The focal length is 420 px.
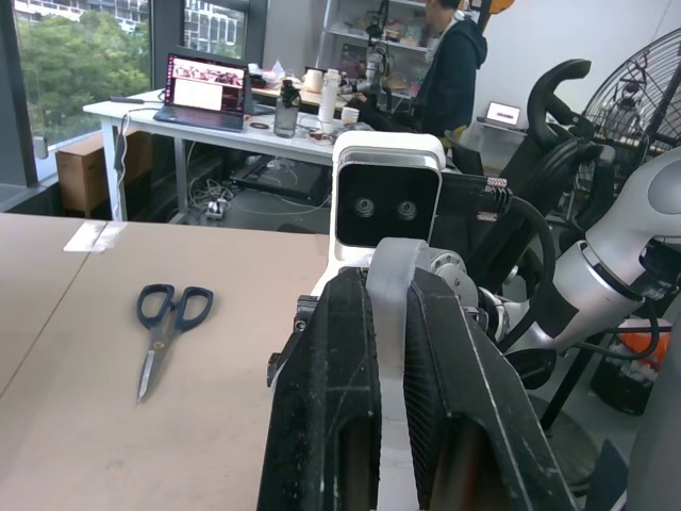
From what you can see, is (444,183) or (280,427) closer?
(280,427)

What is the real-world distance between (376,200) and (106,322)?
13.43 inches

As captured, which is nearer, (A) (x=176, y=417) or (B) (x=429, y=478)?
(B) (x=429, y=478)

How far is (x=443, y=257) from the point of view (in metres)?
0.231

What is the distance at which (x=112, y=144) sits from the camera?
58.04 inches

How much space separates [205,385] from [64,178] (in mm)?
1511

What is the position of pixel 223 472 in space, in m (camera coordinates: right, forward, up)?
(-0.084, 0.291, -0.152)

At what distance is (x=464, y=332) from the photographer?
0.230 ft

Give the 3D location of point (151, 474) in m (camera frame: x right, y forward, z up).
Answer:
(-0.129, 0.278, -0.148)

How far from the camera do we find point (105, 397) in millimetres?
322

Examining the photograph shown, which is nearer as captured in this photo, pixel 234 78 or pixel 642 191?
pixel 642 191

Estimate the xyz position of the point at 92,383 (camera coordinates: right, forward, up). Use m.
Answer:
(-0.200, 0.330, -0.103)

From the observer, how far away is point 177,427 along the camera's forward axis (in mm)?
312

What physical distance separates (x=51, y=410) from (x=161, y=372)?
0.080 meters

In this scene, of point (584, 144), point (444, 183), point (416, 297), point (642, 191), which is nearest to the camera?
point (416, 297)

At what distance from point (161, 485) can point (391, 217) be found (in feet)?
0.796

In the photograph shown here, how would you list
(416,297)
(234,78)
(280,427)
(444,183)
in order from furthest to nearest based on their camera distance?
(234,78) > (444,183) > (416,297) > (280,427)

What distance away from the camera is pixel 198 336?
0.402m

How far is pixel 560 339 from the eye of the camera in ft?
1.014

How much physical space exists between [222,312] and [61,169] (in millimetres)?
1424

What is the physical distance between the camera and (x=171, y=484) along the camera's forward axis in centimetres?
27.5

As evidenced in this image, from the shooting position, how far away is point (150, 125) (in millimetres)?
1454

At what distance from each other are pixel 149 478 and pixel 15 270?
0.292m
